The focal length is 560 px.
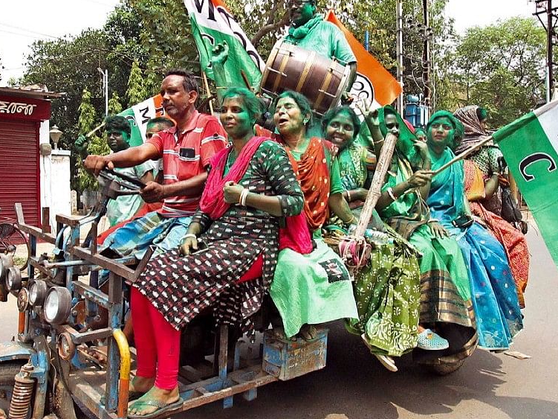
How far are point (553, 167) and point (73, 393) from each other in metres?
2.98

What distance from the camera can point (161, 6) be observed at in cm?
1145

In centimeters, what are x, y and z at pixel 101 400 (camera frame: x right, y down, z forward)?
(-81, 88, 266)

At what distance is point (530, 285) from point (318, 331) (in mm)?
5379

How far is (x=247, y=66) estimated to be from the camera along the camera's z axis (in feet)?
15.9

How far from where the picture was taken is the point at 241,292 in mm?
2961

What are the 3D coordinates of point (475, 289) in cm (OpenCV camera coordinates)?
(136, 55, 378)

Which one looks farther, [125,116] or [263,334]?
[125,116]

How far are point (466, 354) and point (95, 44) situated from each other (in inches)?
1175

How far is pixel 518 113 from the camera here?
30327mm

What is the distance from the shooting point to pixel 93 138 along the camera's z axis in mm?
20527

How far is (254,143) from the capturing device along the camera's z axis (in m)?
2.98

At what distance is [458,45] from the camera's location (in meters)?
32.2

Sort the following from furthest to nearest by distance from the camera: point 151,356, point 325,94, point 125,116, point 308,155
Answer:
point 125,116, point 325,94, point 308,155, point 151,356

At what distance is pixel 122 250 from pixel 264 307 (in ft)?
2.79

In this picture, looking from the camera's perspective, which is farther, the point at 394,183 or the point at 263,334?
the point at 394,183

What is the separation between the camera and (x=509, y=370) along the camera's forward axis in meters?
4.35

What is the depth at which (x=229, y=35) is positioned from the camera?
15.9ft

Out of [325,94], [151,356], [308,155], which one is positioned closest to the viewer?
[151,356]

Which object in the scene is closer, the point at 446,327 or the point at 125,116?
the point at 446,327

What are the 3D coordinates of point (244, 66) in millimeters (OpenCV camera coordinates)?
(-294, -1222, 4832)

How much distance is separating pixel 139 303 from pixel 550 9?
24073 millimetres

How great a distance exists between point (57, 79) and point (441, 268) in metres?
30.9
